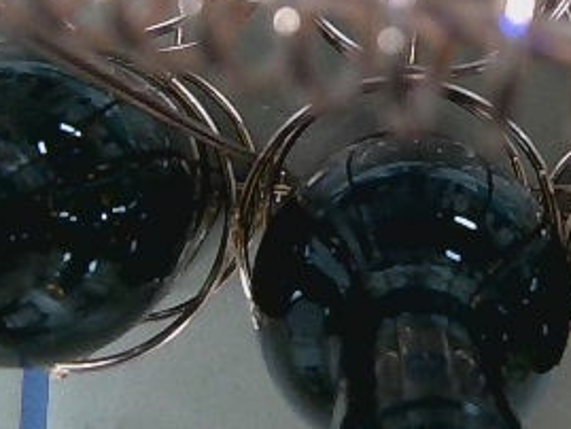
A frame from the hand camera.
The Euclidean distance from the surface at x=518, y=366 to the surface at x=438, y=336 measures 34mm.
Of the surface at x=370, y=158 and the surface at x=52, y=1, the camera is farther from the surface at x=52, y=1.
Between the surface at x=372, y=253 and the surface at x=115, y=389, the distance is 223mm.
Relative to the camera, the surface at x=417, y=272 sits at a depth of 181mm.
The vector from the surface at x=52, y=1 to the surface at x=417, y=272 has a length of 118mm.
